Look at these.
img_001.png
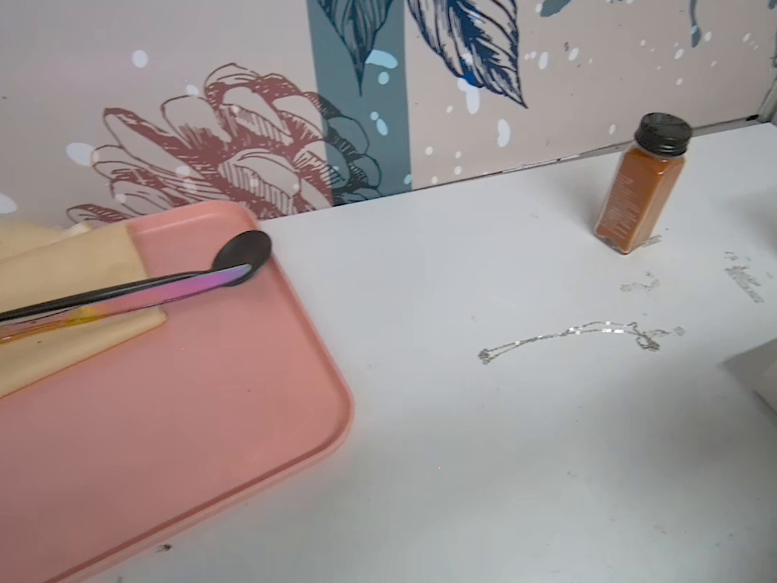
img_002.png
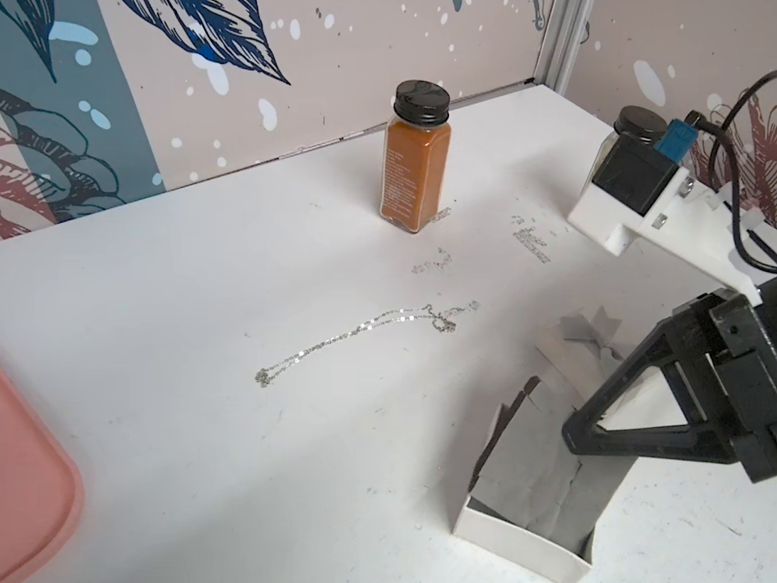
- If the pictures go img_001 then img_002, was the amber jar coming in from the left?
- No
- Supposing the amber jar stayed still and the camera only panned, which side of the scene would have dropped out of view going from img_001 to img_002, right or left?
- Left
